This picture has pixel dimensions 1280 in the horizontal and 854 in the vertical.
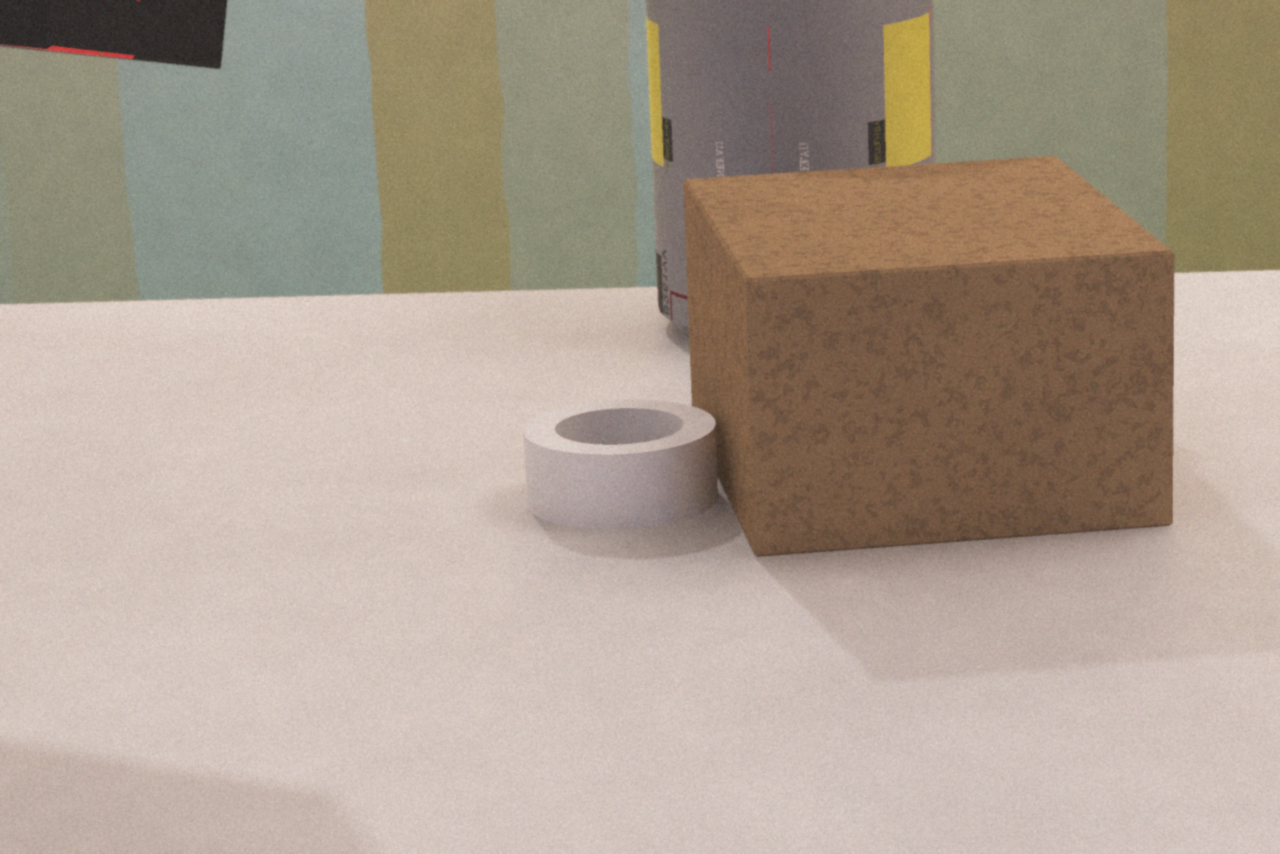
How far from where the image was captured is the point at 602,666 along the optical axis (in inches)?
26.71

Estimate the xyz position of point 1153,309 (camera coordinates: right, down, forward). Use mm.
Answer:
(119, -27, 737)

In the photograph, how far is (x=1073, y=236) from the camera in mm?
751

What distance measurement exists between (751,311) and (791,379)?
19 millimetres

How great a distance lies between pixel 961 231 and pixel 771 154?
14.4 centimetres

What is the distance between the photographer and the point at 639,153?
400.5cm

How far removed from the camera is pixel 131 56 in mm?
698

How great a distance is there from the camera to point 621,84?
3983mm

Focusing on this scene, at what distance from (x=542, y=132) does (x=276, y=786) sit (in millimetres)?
3423

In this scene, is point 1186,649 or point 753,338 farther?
point 753,338

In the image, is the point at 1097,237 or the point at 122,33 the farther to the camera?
the point at 1097,237

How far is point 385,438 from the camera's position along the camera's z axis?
850mm

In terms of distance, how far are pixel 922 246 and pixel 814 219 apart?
4.1 centimetres

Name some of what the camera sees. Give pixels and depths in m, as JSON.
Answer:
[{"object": "box", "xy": [930, 354], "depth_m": 0.734}]

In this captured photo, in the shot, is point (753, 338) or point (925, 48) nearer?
point (753, 338)

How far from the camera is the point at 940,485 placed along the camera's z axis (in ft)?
2.438

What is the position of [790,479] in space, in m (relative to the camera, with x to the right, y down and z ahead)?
(0.035, 0.012, 0.738)

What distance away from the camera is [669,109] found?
0.913 metres
